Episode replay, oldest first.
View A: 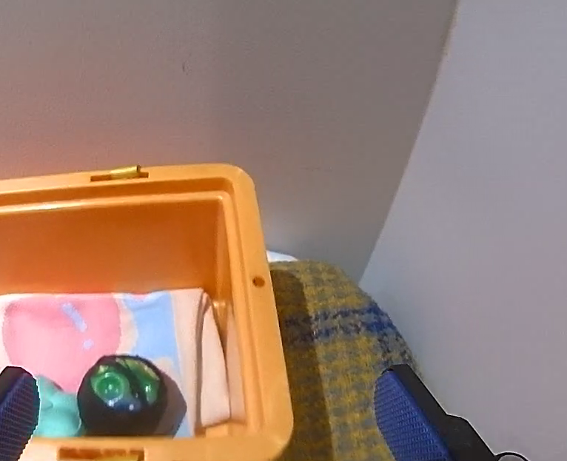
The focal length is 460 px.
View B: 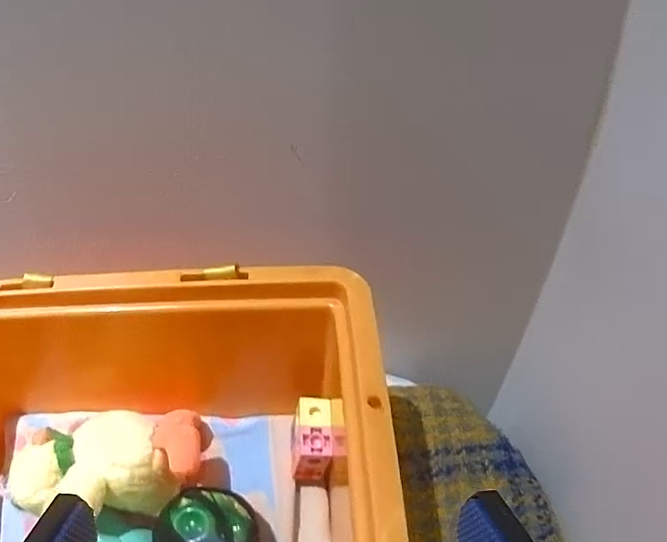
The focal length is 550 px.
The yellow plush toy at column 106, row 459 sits 30.4 centimetres from the camera.
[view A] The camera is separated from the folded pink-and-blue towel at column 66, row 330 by 36.8 centimetres.
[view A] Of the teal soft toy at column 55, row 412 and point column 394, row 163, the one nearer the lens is the teal soft toy at column 55, row 412.
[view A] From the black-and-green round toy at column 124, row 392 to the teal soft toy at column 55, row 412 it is 5.9 centimetres.
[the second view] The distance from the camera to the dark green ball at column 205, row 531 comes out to 27.7 centimetres.
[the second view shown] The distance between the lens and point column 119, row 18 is 28.5 centimetres.
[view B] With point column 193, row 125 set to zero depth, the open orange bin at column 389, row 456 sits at -9.1 centimetres.
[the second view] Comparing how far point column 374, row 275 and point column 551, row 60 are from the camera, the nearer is point column 551, row 60.
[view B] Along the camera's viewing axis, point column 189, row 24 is 29.5 centimetres out.
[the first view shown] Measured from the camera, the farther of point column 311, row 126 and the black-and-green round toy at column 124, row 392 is point column 311, row 126.
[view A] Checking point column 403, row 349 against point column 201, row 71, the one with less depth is point column 201, row 71.
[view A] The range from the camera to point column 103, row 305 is 38.9 centimetres.
